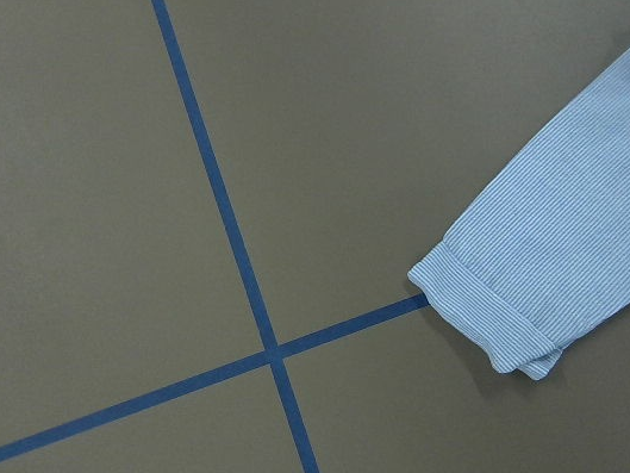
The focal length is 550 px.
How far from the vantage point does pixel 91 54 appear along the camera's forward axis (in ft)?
1.517

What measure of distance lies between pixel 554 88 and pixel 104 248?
372 mm

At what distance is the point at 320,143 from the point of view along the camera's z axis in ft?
1.428

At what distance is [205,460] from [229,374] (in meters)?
0.061

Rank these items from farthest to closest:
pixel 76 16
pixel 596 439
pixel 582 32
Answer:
1. pixel 76 16
2. pixel 582 32
3. pixel 596 439

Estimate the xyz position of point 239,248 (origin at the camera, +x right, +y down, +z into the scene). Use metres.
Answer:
(-0.057, 0.009, 0.422)

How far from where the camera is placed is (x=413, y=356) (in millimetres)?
398

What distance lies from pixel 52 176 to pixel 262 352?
21.6cm

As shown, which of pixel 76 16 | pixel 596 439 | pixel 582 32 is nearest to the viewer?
pixel 596 439

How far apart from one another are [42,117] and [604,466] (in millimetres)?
497

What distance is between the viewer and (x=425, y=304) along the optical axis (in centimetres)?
40.5

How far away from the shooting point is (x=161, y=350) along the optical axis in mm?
409

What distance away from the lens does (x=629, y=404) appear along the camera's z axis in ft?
1.253

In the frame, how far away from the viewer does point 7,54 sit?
1.532ft

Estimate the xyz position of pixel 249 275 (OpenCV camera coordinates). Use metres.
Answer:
(-0.049, 0.030, 0.417)

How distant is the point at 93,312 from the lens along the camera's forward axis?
41.8cm

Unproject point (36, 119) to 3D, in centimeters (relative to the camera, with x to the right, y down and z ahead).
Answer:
(-22.5, -9.4, 45.3)

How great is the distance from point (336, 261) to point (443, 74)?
174mm

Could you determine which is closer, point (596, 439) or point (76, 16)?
point (596, 439)

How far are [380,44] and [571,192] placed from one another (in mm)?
190

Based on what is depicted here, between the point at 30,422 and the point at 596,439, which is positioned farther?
the point at 30,422

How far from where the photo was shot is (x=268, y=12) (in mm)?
461

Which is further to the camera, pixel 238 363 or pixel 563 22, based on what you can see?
pixel 563 22
